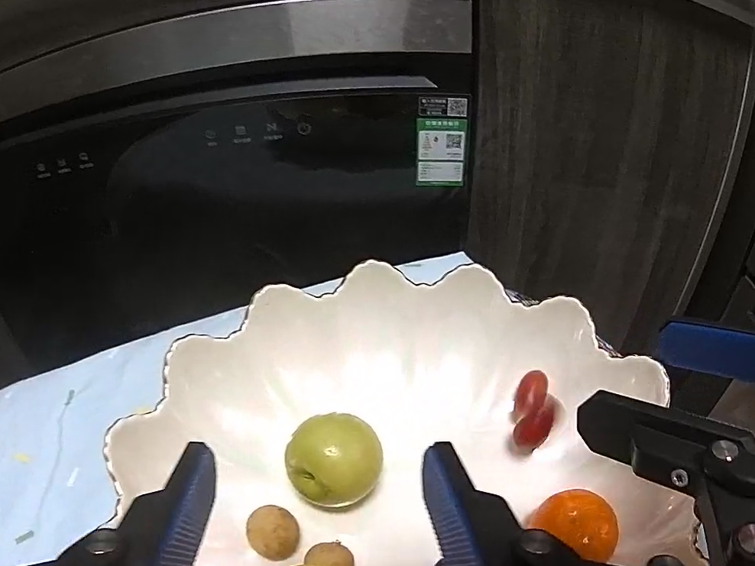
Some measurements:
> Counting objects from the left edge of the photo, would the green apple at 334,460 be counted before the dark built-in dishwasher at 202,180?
no
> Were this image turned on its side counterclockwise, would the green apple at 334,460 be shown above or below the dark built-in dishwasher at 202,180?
above
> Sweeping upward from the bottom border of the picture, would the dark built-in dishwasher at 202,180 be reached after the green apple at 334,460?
yes
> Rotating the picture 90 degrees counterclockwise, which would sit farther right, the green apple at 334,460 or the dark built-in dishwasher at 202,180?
the green apple
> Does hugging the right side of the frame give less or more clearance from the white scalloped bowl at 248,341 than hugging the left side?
more
